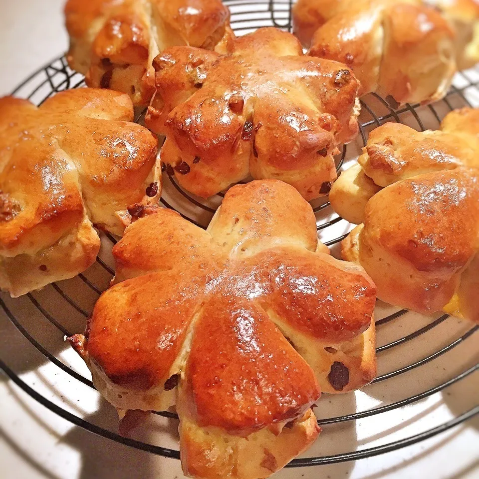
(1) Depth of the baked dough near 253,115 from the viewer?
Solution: 12.5 inches
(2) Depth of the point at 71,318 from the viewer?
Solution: 12.4 inches
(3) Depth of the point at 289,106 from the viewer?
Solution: 12.3 inches
